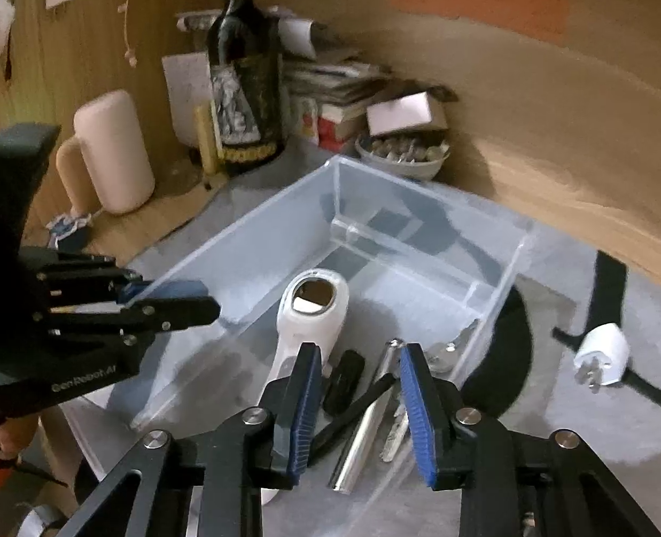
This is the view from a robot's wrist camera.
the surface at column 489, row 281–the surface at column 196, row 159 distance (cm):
44
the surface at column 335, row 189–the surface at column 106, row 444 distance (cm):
27
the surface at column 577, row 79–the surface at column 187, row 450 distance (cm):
41
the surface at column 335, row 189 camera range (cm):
27
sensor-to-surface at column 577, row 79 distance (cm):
23
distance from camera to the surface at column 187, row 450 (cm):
7
